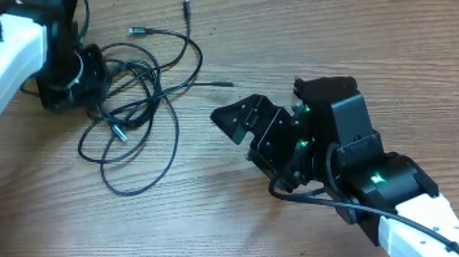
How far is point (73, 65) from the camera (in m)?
0.771
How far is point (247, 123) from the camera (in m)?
0.719
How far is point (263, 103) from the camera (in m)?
0.731
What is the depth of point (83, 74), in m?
0.797
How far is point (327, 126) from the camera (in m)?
0.631
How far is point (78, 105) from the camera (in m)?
0.830
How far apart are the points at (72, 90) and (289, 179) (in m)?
0.305
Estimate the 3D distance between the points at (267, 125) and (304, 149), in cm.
5.4
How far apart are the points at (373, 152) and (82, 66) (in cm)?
37.8
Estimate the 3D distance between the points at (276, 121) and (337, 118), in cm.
12.0
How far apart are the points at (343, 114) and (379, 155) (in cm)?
6.7
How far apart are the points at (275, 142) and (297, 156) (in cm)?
3.7
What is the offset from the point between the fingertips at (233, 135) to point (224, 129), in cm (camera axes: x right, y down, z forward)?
-2.2, -1.4, -6.9
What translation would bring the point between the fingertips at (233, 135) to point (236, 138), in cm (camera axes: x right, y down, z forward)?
-1.1, -0.6, -9.8
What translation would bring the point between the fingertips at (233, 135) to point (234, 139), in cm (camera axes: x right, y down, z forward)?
-1.3, -0.4, -9.9
